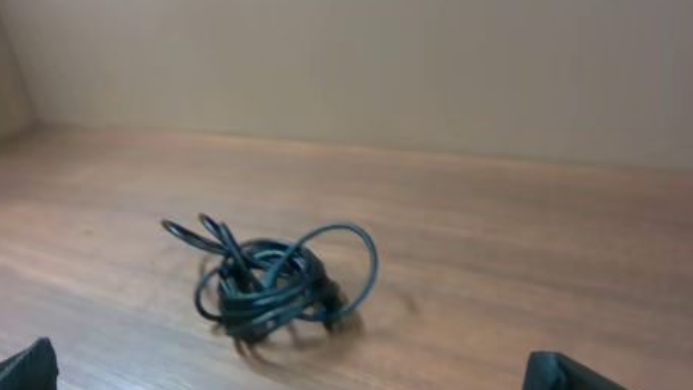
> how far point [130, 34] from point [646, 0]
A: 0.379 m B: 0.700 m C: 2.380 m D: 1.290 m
B
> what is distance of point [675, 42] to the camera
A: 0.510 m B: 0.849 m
A
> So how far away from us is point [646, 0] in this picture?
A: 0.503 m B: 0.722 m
A
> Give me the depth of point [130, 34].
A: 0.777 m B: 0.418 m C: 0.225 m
A
